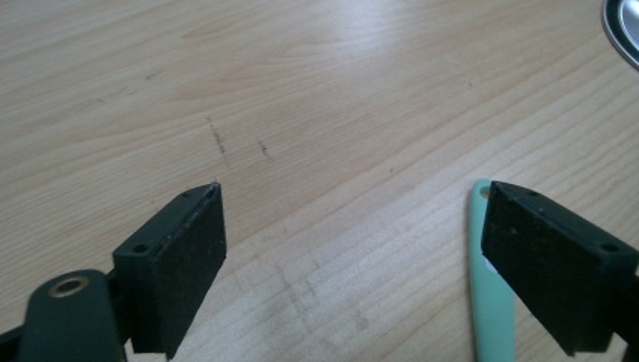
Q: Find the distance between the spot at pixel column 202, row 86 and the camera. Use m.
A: 0.207 metres
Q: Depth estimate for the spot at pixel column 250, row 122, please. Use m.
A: 0.191 metres
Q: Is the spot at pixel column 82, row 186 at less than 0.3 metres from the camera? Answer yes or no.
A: yes
